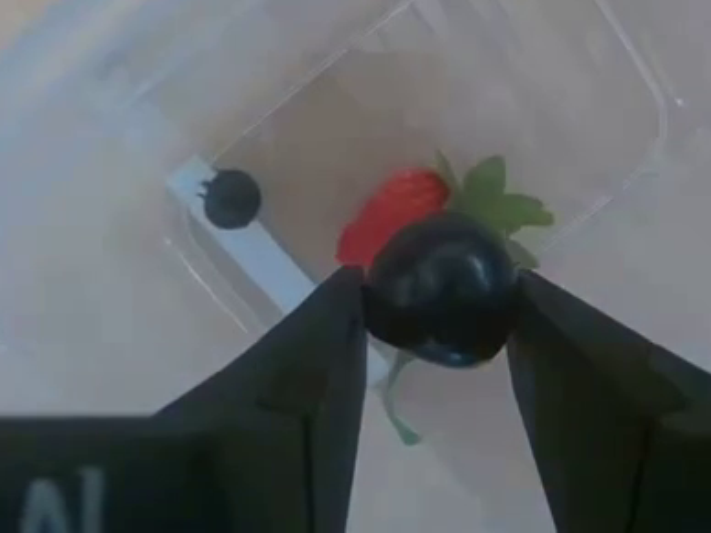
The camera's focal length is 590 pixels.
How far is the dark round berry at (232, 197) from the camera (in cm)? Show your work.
Real span ≈ 1.6 cm
Endpoints: (232, 169), (232, 228)
Span in pixels = 228 - 169 = 59 px
Distance = focal length × real span / span in pixels = 590 × 1.6 / 59 = 16.0 cm
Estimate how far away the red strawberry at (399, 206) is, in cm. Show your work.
Real span ≈ 3.5 cm
Endpoints: (338, 255), (438, 175)
Span in pixels = √((438 - 338)² + (255 - 175)²) = 128 px
Distance = focal length × real span / span in pixels = 590 × 3.5 / 128 = 16.1 cm
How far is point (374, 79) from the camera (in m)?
0.160
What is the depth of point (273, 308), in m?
0.171
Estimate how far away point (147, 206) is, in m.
0.161
